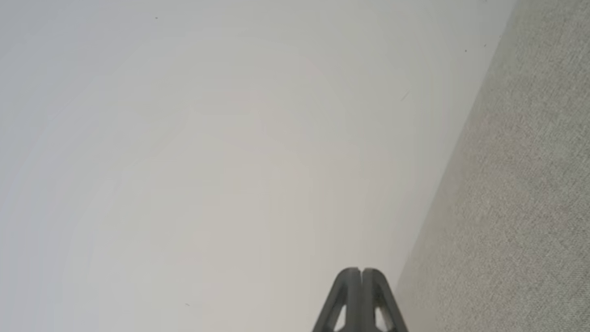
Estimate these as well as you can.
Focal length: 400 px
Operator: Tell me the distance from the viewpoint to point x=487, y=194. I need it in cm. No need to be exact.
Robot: 26cm
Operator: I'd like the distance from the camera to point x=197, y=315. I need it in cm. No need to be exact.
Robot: 66cm
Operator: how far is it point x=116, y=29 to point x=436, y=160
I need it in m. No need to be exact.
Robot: 0.48m
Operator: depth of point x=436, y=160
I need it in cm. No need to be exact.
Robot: 61cm
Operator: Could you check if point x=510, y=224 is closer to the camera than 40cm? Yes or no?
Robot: yes
